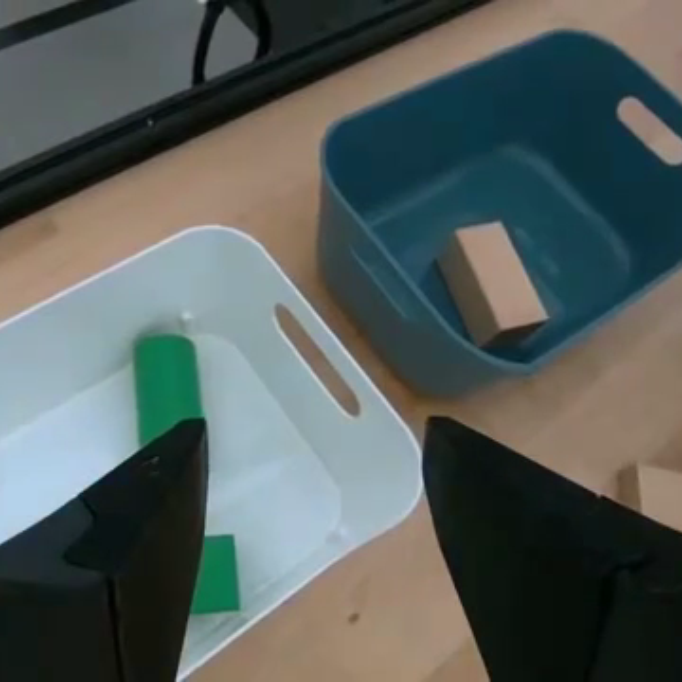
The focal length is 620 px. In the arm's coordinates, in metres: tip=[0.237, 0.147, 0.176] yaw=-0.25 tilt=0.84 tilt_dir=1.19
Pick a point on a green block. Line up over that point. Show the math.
Green block: at (218, 595)
Going straight down, the gripper lands at: (224, 574)
Error right in the image: about -0.001 m
Error up in the image: about -0.008 m
Image right, in the arm's axes = (cos(yaw), sin(yaw)) = (cos(-0.25), sin(-0.25)) = (0.969, -0.247)
Image up, in the arm's axes = (-sin(yaw), cos(yaw)) = (0.247, 0.969)
Move = error right * image right + error up * image up = -0.001 * (0.969, -0.247) + (-0.008) * (0.247, 0.969) = (-0.003, -0.008) m
New position = tip + move = (0.237, 0.147) + (-0.003, -0.008) = (0.234, 0.139) m
Distance to move = sqrt((-0.003)^2 + (-0.008)^2) = 0.009 m
Already lined up (within 0.02 m)? 0.009 < 0.02, so yes
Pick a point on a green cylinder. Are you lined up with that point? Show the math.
Green cylinder: at (163, 353)
Going straight down, the gripper lands at: (224, 574)
Error right in the image: about -0.031 m
Error up in the image: about 0.098 m
Image right, in the arm's axes = (cos(yaw), sin(yaw)) = (cos(-0.25), sin(-0.25)) = (0.969, -0.247)
Image up, in the arm's axes = (-sin(yaw), cos(yaw)) = (0.247, 0.969)
Move = error right * image right + error up * image up = -0.031 * (0.969, -0.247) + 0.098 * (0.247, 0.969) = (-0.006, 0.103) m
New position = tip + move = (0.237, 0.147) + (-0.006, 0.103) = (0.231, 0.250) m
Distance to move = sqrt((-0.006)^2 + 0.103^2) = 0.103 m
Lined up (within 0.02 m)? 0.103 >= 0.02, so no
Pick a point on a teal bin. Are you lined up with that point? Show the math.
Teal bin: at (504, 144)
Going straight down, the gripper lands at: (224, 574)
Error right in the image: about 0.173 m
Error up in the image: about 0.262 m
Image right, in the arm's axes = (cos(yaw), sin(yaw)) = (cos(-0.25), sin(-0.25)) = (0.969, -0.247)
Image up, in the arm's axes = (-sin(yaw), cos(yaw)) = (0.247, 0.969)
Move = error right * image right + error up * image up = 0.173 * (0.969, -0.247) + 0.262 * (0.247, 0.969) = (0.232, 0.211) m
New position = tip + move = (0.237, 0.147) + (0.232, 0.211) = (0.469, 0.358) m
Distance to move = sqrt(0.232^2 + 0.211^2) = 0.314 m
Lined up (within 0.02 m)? 0.314 >= 0.02, so no
